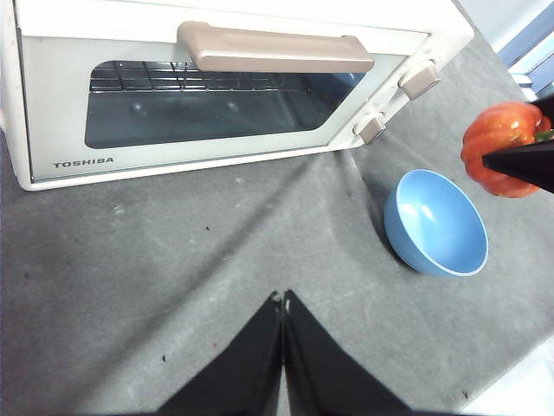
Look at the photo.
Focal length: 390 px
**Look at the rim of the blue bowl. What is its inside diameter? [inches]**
5.2 in

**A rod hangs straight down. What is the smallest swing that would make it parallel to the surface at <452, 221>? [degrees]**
30°

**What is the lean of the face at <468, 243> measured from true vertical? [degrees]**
26°

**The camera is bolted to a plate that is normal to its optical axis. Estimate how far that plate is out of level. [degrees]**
39°

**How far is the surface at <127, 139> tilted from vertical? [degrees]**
2°

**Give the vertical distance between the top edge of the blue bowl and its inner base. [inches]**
2.0 in

